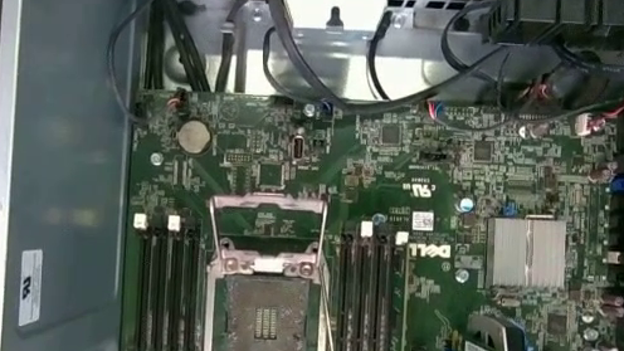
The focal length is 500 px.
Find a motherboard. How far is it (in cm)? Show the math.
Position in the image: (413, 243)
Endpoints: (123, 283), (622, 308)
Apparent size = √((622 - 123)² + (308 - 283)²) = 500 px
Real size ≈ 31.0 cm
Depth = focal length · real size / apparent size = 500 · 31.0 / 500 = 31.0 cm
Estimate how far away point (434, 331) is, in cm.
31.2
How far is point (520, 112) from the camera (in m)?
0.308
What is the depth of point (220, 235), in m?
0.315
